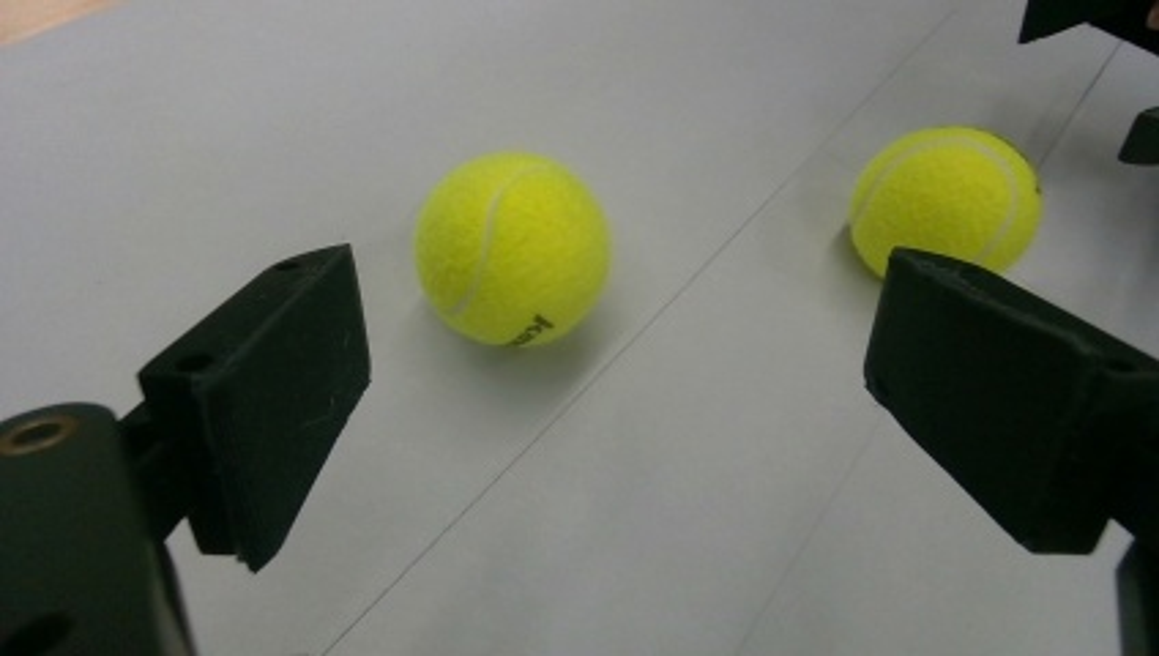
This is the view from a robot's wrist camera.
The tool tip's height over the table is 11cm.
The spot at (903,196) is 5cm above the table.
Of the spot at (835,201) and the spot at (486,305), the spot at (486,305) is higher.
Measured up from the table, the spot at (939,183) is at 6cm.
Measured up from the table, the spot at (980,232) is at 5cm.
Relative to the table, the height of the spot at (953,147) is 6cm.
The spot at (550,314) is 4cm above the table.
